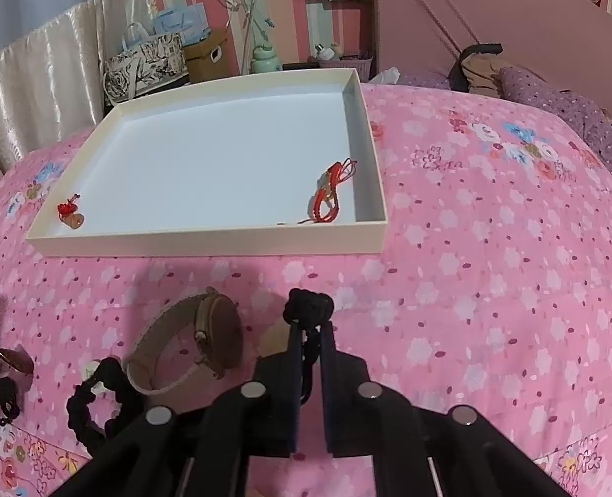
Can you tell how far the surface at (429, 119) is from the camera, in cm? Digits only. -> 28.4
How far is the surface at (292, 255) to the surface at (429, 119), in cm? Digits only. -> 21.1
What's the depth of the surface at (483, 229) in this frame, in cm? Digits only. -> 20.3
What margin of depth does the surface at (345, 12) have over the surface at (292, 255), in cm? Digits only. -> 66.2
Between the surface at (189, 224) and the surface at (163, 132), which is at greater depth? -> surface at (163, 132)
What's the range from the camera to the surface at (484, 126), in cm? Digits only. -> 27.8
